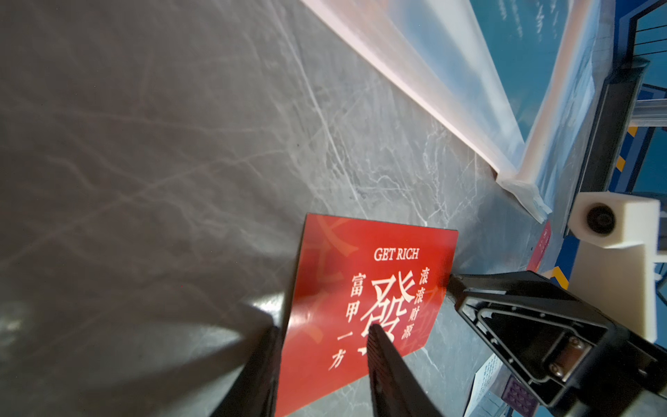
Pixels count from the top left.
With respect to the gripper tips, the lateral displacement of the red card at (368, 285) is 0.023 meters to the right.
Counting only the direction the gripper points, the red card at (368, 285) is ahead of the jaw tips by 0.032 meters.
